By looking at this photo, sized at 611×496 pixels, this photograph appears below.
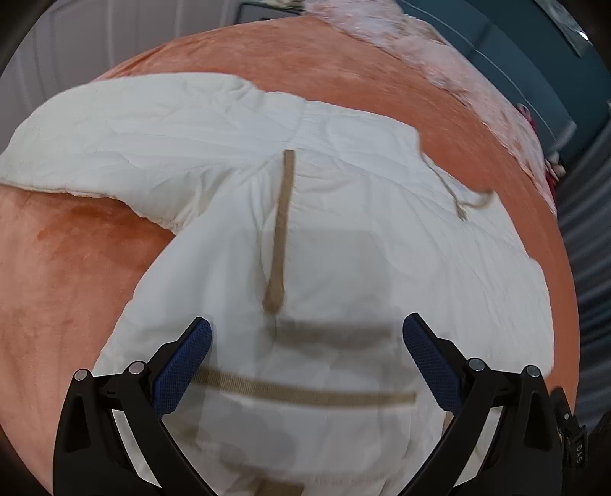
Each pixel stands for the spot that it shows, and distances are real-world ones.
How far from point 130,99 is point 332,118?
0.699 feet

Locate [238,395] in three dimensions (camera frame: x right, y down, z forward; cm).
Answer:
(-3.4, 7.5, 9.9)

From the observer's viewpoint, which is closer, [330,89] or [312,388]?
[312,388]

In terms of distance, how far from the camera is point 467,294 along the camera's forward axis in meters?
0.164

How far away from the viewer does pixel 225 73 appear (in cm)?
24.9

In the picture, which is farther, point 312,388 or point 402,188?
point 402,188

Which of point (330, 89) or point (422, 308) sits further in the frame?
point (330, 89)

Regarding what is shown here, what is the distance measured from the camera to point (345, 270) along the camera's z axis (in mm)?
135

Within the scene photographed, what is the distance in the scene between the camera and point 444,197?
0.788 feet

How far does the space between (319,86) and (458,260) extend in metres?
0.311

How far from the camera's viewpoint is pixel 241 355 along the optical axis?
110 millimetres

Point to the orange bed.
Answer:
(69, 267)

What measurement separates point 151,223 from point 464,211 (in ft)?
1.076

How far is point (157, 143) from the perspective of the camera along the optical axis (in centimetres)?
13.3

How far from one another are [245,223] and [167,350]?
8.5 centimetres

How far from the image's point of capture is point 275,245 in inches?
5.24

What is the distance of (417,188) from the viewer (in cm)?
22.3

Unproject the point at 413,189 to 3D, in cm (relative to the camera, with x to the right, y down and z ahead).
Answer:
(11.0, -6.0, 21.9)
